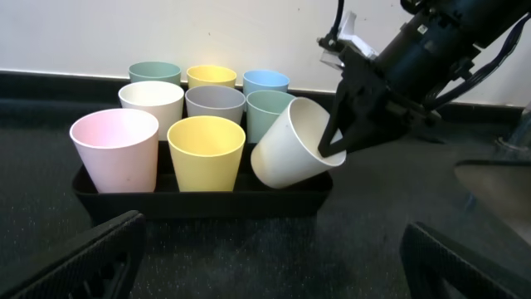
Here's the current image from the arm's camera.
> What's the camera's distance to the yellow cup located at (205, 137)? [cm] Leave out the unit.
29.8
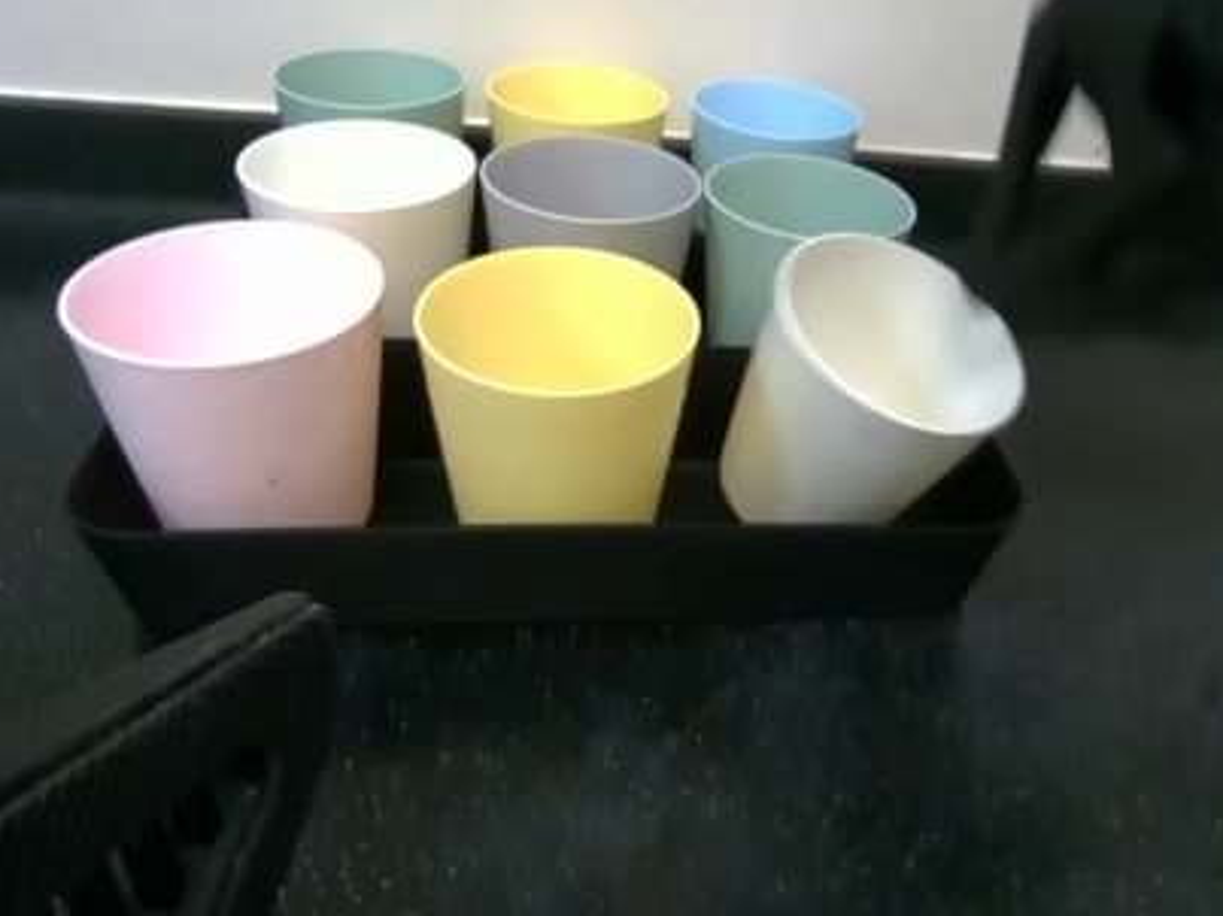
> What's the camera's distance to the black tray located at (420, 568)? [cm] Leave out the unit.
25.9
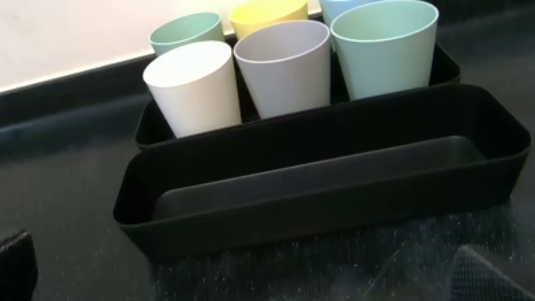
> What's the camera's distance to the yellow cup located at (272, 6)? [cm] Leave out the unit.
45.0
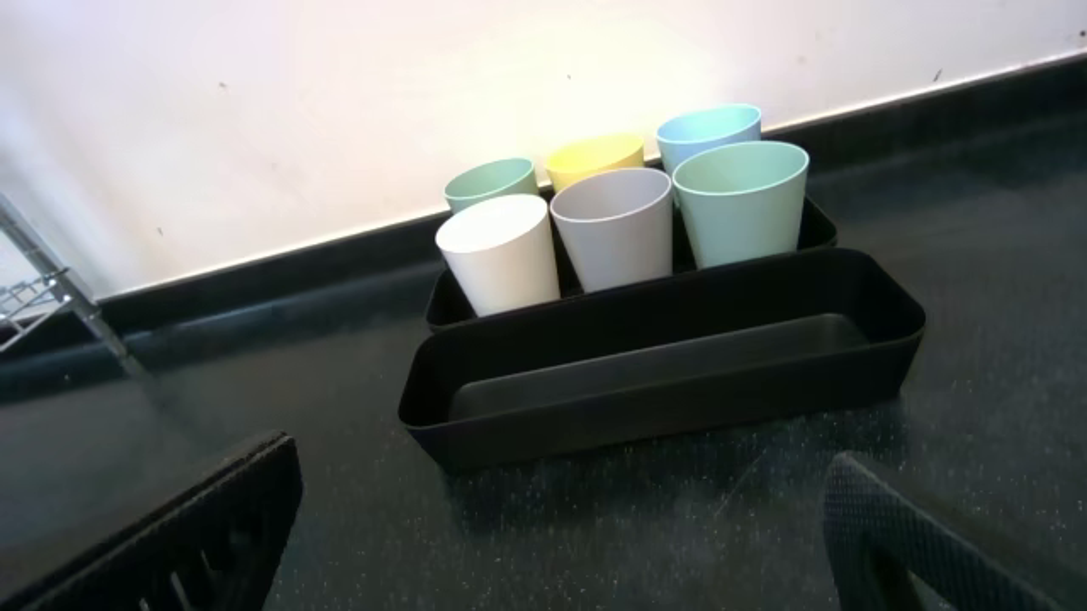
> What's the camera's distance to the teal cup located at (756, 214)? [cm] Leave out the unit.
30.7
